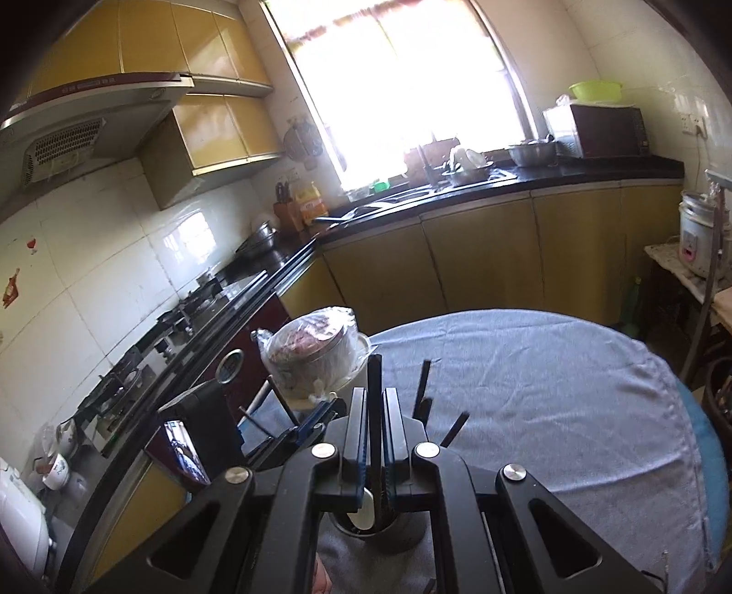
Input: How far is the black counter seen at column 505, row 187 from me, looking through this camera (cm)? Tell me briefly. Answer "absent" if you can't see it.
Output: About 82 cm.
